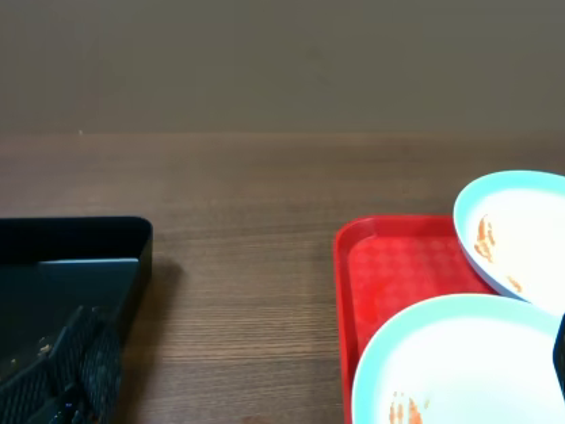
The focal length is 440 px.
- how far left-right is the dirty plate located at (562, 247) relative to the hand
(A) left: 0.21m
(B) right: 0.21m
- B
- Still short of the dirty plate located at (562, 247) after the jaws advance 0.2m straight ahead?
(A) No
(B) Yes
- B
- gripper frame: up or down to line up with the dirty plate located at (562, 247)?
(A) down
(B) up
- A
